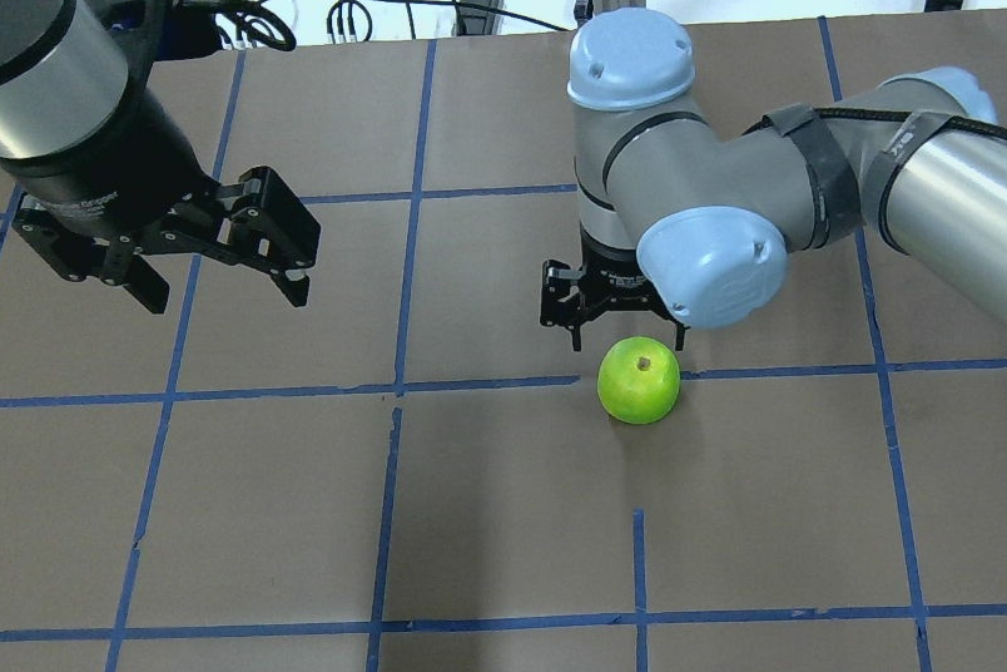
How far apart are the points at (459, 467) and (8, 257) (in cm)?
59.2
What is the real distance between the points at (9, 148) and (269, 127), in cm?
71.8
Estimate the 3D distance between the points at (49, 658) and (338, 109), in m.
0.659
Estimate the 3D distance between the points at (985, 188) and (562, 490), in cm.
51.2
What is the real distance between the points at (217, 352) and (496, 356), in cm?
29.9
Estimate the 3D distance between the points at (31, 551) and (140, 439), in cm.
13.9
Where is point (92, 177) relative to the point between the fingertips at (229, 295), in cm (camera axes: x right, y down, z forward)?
0.5, -3.6, -15.3
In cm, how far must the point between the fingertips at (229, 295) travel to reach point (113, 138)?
16.2
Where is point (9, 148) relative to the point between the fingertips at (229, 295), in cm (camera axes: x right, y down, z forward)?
-1.8, -4.4, -17.4
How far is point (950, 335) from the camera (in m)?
0.886
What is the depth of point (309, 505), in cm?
84.7
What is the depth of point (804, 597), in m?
0.787
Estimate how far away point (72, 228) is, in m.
0.488
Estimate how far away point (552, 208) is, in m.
0.977
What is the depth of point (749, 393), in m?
0.870
